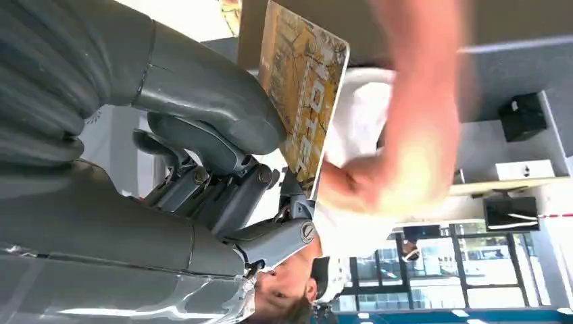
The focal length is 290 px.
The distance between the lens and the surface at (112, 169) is 48.2 in.
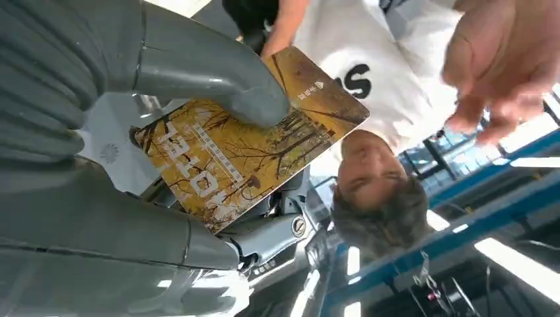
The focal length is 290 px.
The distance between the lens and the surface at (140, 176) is 49.4 in.
